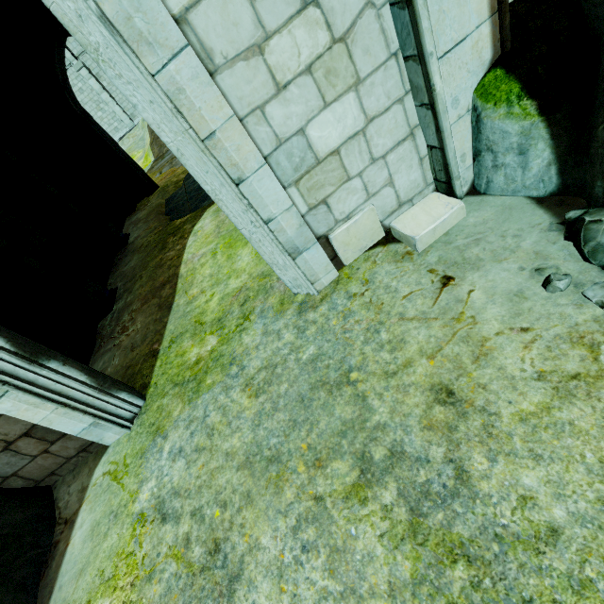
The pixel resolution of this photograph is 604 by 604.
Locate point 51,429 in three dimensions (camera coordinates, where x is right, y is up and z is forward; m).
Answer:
(-2.80, -1.43, 3.38)

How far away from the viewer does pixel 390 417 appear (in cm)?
224

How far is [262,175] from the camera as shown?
259cm

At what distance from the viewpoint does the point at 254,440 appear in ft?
8.93

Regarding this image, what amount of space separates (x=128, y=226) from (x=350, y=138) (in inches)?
404

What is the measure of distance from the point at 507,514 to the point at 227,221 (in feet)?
19.8

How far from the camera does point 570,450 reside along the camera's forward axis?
1637 mm

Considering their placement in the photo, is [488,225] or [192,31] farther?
[488,225]

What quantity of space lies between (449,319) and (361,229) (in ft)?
4.48

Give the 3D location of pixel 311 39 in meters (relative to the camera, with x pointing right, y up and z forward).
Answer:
(0.07, 1.97, 2.26)

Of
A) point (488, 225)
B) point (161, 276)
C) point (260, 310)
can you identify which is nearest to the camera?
point (488, 225)

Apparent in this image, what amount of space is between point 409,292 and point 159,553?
3.11 metres

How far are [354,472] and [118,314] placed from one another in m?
5.91

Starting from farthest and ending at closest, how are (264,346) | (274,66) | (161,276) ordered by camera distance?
(161,276) > (264,346) > (274,66)

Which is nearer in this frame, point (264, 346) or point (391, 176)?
point (391, 176)

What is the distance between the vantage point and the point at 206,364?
12.5ft

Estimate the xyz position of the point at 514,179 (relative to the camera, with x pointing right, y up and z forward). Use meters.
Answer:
(1.92, 1.10, 2.72)

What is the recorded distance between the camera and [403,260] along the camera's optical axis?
122 inches

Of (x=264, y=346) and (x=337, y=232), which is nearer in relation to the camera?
(x=337, y=232)

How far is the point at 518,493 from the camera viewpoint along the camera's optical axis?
64.6 inches

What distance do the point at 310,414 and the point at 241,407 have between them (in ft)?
2.73

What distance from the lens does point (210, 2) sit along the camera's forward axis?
1.97m

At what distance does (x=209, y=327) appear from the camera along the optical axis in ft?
14.2
